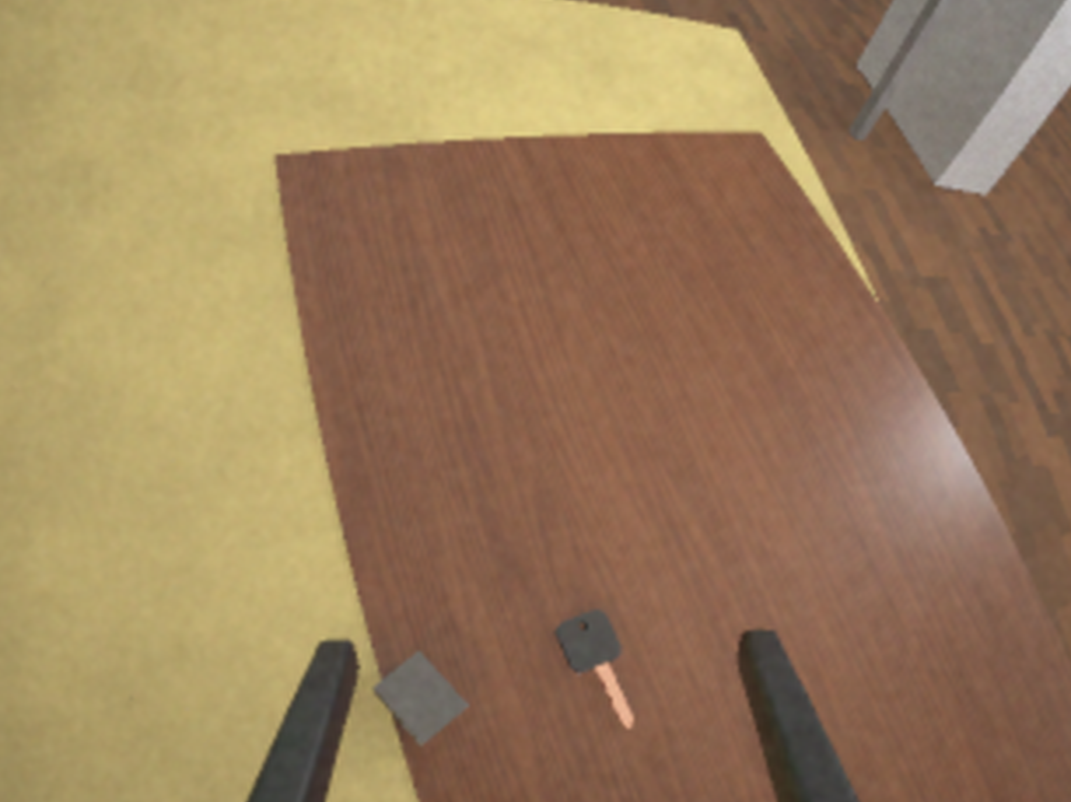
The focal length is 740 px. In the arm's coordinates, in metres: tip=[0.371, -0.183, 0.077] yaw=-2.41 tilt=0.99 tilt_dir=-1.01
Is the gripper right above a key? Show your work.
Key: at (596, 656)
Where the gripper would land if lowered vertically: (447, 727)
Gap right in the picture ≈ 0.060 m
Gap up in the picture ≈ 0.031 m
Picture right, in the arm's axes = (cos(yaw), sin(yaw)) = (cos(-2.41), sin(-2.41)) = (-0.744, -0.668)
Picture up, in the arm's axes = (-sin(yaw), cos(yaw)) = (0.668, -0.744)
Move = gap right · picture right + gap up · picture up = 0.060 · (-0.744, -0.668) + 0.031 · (0.668, -0.744) = (-0.024, -0.063) m
New position = tip + move = (0.371, -0.183) + (-0.024, -0.063) = (0.347, -0.246) m
Distance to move = √((-0.024)² + (-0.063)²) = 0.067 m
Lined up (within 0.02 m)? 0.067 ≥ 0.02, so no
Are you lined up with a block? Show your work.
Block: at (421, 698)
Where the gripper would land if lowered vertically: (447, 727)
Gap right in the picture ≈ -0.012 m
Gap up in the picture ≈ 0.009 m
Picture right, in the arm's axes = (cos(yaw), sin(yaw)) = (cos(-2.41), sin(-2.41)) = (-0.744, -0.668)
Picture up, in the arm's axes = (-sin(yaw), cos(yaw)) = (0.668, -0.744)
Move = gap right · picture right + gap up · picture up = -0.012 · (-0.744, -0.668) + 0.009 · (0.668, -0.744) = (0.015, 0.001) m
New position = tip + move = (0.371, -0.183) + (0.015, 0.001) = (0.386, -0.182) m
Distance to move = √(0.015² + 0.001²) = 0.015 m
Lined up (within 0.02 m)? 0.015 < 0.02, so yes
